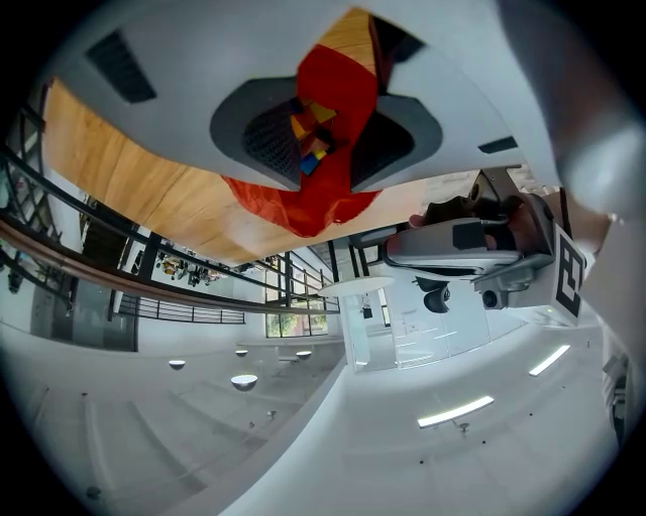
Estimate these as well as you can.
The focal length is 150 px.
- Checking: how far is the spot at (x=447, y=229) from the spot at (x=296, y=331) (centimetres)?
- That's roughly 748 cm.
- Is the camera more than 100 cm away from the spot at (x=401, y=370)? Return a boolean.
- true
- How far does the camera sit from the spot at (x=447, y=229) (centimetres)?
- The camera is 10 cm from the spot at (x=447, y=229).
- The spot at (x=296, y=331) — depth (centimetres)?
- I'd say 668 cm.
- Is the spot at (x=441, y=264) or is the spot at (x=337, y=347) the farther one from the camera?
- Farther: the spot at (x=337, y=347)
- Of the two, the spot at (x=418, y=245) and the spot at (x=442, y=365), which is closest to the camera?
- The spot at (x=418, y=245), by the look of it.
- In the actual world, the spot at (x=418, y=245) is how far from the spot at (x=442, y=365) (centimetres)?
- Best guess: 398 cm.
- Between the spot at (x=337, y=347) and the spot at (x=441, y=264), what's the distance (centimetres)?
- I'd say 652 cm.
